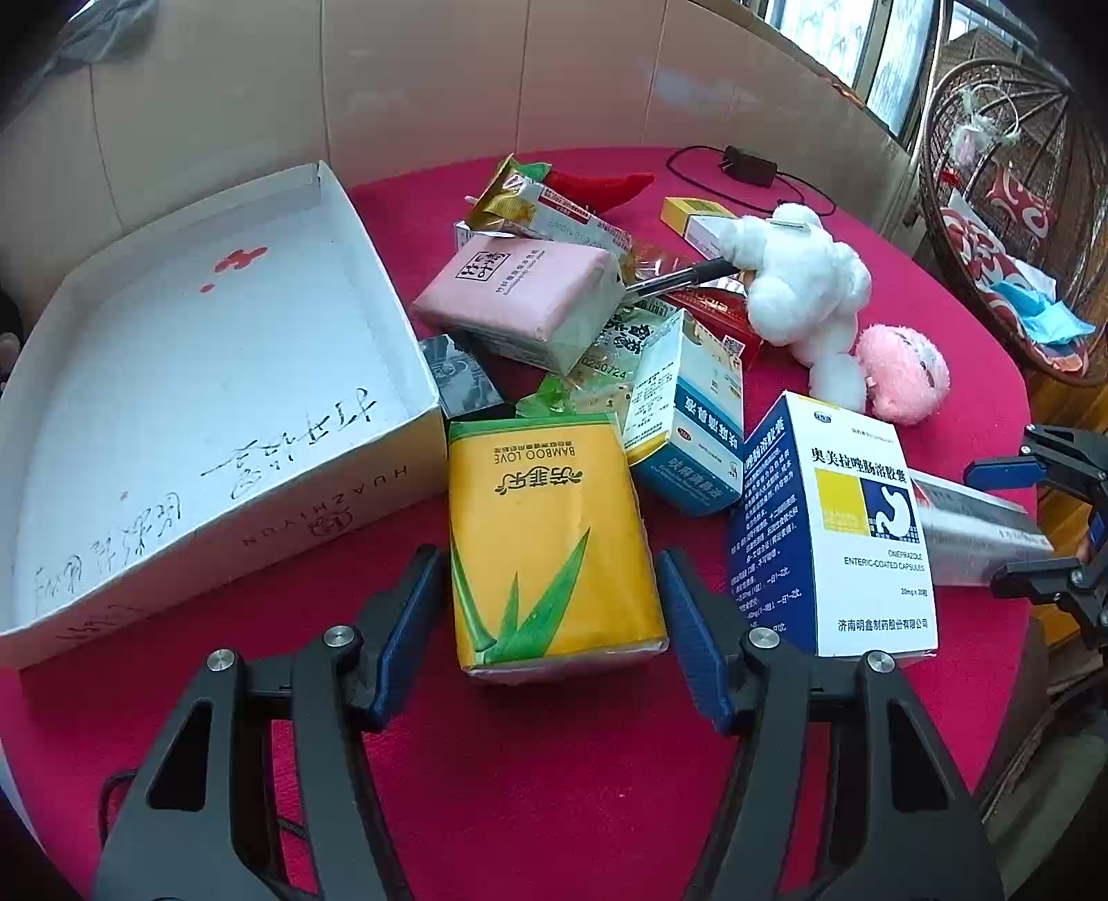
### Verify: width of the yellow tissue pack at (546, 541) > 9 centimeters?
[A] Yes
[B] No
[B]

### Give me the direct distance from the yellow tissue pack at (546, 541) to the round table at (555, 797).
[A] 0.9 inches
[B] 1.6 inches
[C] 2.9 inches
[C]

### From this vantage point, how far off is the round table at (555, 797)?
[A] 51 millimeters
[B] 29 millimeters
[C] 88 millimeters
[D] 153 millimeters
[C]

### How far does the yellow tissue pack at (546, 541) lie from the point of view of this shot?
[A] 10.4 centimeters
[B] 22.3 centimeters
[A]

